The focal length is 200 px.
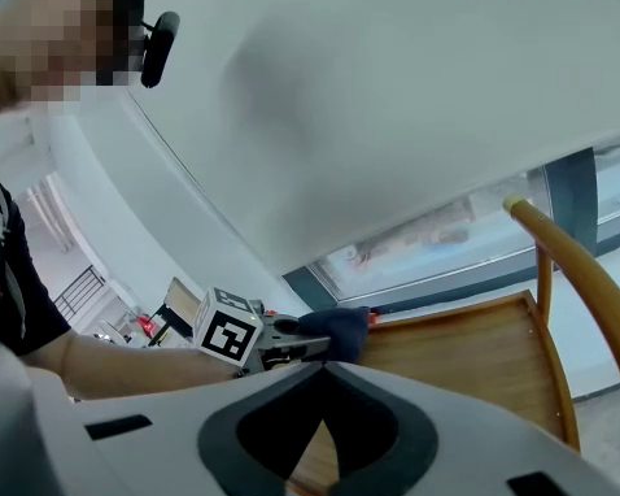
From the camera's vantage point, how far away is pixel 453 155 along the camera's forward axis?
28.6cm

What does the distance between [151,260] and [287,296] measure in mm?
551

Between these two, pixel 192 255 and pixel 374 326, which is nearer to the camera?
pixel 374 326

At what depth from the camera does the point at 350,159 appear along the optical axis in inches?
15.12

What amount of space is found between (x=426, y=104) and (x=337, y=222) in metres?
0.311

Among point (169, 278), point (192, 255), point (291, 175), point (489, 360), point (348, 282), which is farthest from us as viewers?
point (348, 282)

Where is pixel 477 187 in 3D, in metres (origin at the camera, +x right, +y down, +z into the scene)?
(0.309, -0.122, 0.288)

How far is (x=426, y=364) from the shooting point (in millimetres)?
223

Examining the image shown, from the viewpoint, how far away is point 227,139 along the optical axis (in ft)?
1.598

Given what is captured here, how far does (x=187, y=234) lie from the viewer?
58.5 centimetres

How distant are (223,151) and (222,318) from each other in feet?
1.590

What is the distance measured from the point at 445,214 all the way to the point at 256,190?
661 millimetres

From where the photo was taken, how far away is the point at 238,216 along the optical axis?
24.93 inches

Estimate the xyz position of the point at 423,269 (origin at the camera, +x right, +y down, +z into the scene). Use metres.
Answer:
(0.445, 0.078, 0.693)

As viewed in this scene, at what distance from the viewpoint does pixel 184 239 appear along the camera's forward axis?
1.885 feet

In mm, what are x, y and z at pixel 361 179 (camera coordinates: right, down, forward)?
(106, -145, 397)

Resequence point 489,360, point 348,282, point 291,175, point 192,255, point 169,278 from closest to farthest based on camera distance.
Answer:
point 489,360 < point 291,175 < point 192,255 < point 169,278 < point 348,282

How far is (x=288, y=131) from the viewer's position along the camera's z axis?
409mm

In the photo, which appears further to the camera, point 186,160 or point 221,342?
point 186,160

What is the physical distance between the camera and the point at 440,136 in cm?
28.3

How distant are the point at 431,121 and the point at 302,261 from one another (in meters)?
0.488

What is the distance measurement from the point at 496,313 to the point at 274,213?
548 millimetres

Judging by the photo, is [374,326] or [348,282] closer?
[374,326]
